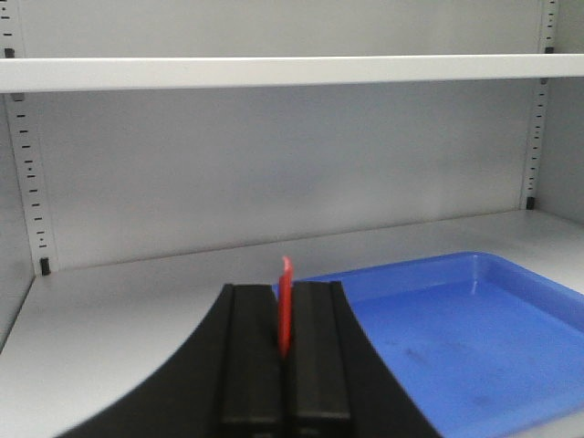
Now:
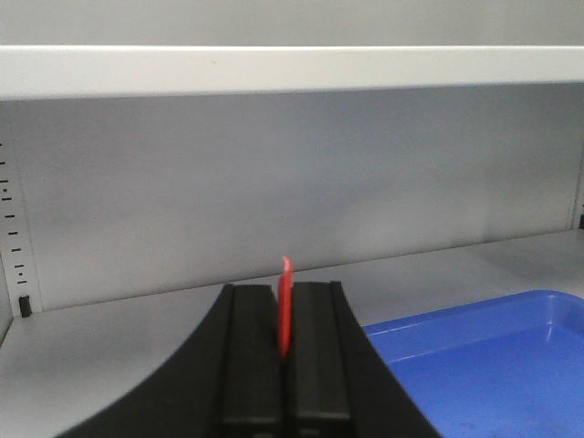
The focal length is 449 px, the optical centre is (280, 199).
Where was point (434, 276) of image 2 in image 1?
[390, 245]
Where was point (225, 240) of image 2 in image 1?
[213, 214]
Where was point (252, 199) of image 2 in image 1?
[235, 179]
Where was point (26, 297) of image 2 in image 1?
[46, 259]
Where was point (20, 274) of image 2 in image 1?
[41, 239]
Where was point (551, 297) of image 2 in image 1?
[475, 256]
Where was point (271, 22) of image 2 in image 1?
[250, 30]
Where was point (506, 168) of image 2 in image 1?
[458, 155]
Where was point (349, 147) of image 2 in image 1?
[319, 136]
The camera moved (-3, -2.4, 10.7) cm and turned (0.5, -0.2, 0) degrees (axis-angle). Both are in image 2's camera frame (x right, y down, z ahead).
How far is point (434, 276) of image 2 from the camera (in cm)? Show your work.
In image 1: (390, 245)
Lens distortion: small
With the camera's turn undone = (390, 245) rotated by (-0.5, 0.2, 0) degrees = (392, 249)
Parallax in x = 392 - 434 = -42 px
Pixels from centre = 392 - 280 = 112 px
Depth = (focal length × move right - pixels from centre × move ahead) / parallax = (449 × (-3) - 112 × 10.7) / (-42) = (-1347 - 1198.4) / (-42) = -2545.4 / (-42) = 60.6 cm
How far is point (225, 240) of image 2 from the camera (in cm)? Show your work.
In image 1: (213, 214)
Lens distortion: small
With the camera's turn undone = (213, 214) rotated by (-0.5, 0.2, 0) degrees = (215, 218)
Parallax in y = 218 - 240 = -22 px
Pixels from centre = 218 - 199 = 19 px
Depth = (focal length × move down - pixels from centre × move ahead) / parallax = (449 × (-2.4) - 19 × 10.7) / (-22) = (-1077.6 - 203.3) / (-22) = -1280.9 / (-22) = 58.2 cm
